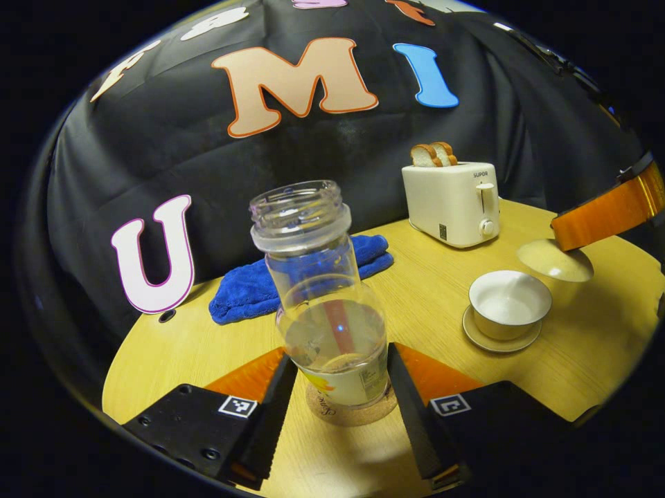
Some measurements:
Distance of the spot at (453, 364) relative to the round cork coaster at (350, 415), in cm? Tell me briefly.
roughly 10 centimeters
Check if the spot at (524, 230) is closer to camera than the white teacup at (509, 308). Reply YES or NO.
NO
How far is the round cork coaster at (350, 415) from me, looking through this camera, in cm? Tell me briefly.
About 13 centimeters from the camera.
